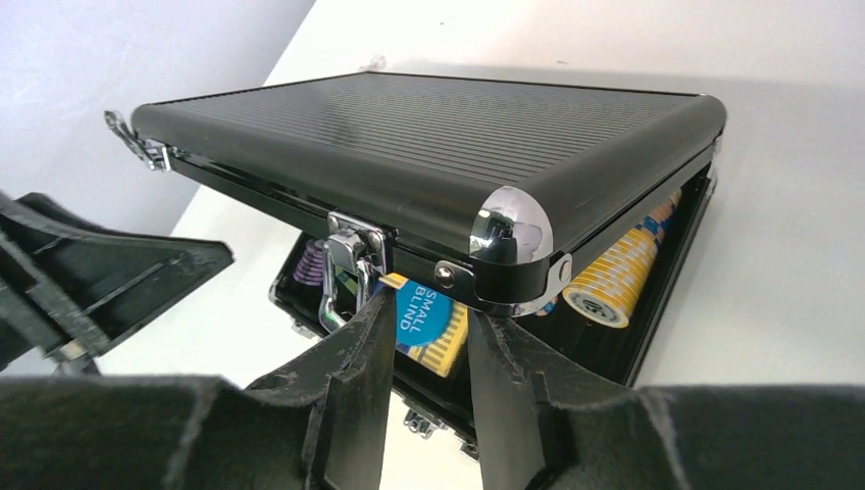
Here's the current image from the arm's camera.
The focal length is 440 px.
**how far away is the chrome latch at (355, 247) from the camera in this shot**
13.1 cm

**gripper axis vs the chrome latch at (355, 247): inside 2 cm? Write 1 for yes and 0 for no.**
0

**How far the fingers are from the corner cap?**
5.0 cm

